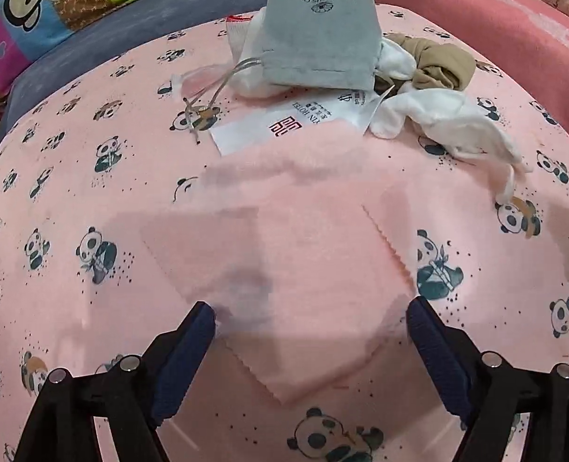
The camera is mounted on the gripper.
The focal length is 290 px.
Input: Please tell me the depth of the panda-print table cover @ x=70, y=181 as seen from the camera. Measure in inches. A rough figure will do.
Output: 7 in.
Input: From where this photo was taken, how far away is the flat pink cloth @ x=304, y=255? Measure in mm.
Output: 129 mm.
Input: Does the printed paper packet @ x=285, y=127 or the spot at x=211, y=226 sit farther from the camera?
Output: The printed paper packet @ x=285, y=127.
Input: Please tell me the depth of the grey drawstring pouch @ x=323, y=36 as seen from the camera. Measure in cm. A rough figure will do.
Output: 14 cm.
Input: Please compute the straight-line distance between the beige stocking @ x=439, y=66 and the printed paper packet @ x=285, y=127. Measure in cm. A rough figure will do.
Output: 10 cm.
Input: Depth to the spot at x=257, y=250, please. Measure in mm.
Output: 132 mm.
